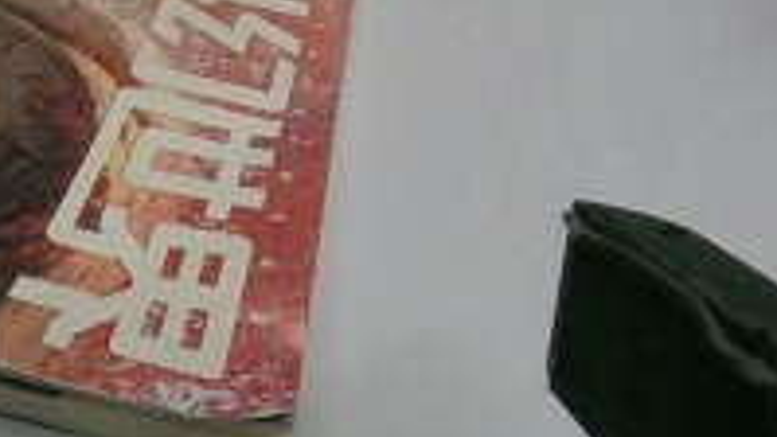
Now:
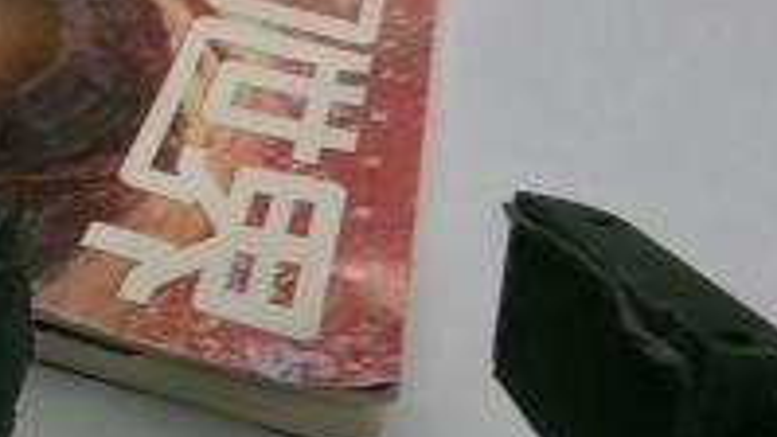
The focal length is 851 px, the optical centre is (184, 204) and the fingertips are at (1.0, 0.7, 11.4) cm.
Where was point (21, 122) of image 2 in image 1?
out of view
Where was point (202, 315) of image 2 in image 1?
[117, 358]
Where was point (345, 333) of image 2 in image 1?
[248, 372]
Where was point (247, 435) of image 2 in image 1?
out of view
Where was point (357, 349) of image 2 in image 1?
[258, 385]
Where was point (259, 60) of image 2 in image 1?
[177, 127]
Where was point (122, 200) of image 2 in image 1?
[48, 256]
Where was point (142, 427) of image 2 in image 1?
out of view
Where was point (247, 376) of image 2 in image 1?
[158, 412]
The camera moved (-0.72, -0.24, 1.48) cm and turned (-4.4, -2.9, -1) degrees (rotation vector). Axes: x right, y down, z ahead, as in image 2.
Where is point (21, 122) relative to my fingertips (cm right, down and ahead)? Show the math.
Match in image 1: out of view, so can't triangulate
Depth by eye ≈ 16.3 cm
Right of the camera = (x - centre x) × depth / focal length = (21 - 184) × 16.3 / 851 = -3.1 cm
Down from the camera = (y - centre y) × depth / focal length = (122 - 204) × 16.3 / 851 = -1.6 cm
Offset = (right, down, depth) - fingertips = (-3.1, -1.6, 16.3) - (1.0, 0.7, 11.4) = (-4.1, -2.3, 4.9) cm
If I closed now, would that point be between the fingertips? no
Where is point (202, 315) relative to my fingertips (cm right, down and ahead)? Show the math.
Match in image 1: (117, 358)
Lens distortion: small
Without the rotation = (117, 358) rotated by (4.4, 2.9, 1) degrees = (159, 290)
Disparity in x = 159 - 202 = -43 px
Pixels from centre = 159 - 184 = -25 px
Depth = (focal length × move right - pixels from centre × move ahead) / disparity = (851 × (-0.72) - (-25) × 1.48) / (-43) = (-612.72 - (-37)) / (-43) = -575.72 / (-43) = 13.4 cm
Right of the camera = (x - centre x) × depth / focal length = (202 - 184) × 13.4 / 851 = 0.3 cm
Down from the camera = (y - centre y) × depth / focal length = (315 - 204) × 13.4 / 851 = 1.7 cm
Offset = (right, down, depth) - fingertips = (0.3, 1.7, 13.4) - (1.0, 0.7, 11.4) = (-0.7, 1.0, 2.0) cm
If I closed now, would that point be between the fingertips? no
